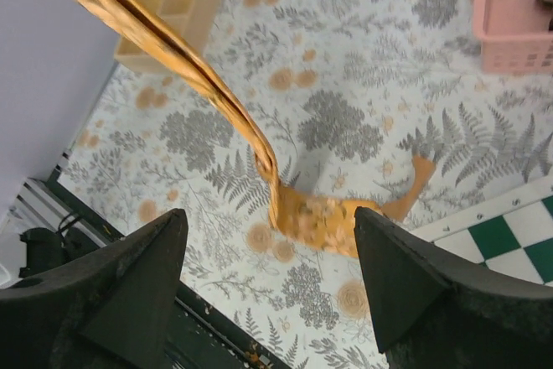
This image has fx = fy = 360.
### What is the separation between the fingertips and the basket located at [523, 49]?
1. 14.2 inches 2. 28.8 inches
1. 14.2 inches

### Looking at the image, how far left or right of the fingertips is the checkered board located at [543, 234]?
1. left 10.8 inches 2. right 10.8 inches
2. right 10.8 inches

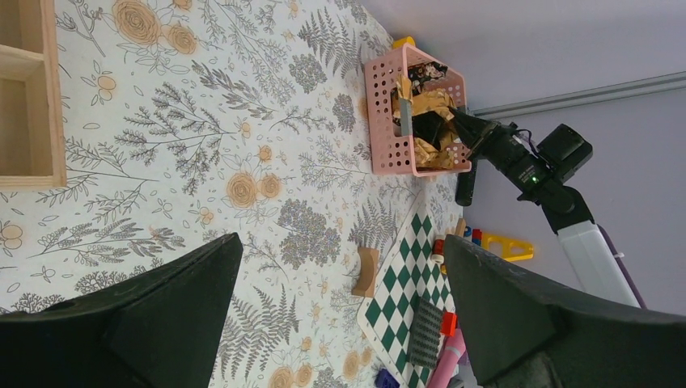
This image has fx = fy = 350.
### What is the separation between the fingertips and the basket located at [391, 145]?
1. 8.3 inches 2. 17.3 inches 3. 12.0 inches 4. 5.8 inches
2. 17.3 inches

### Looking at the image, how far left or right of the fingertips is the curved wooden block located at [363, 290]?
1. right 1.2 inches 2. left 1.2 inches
1. right 1.2 inches

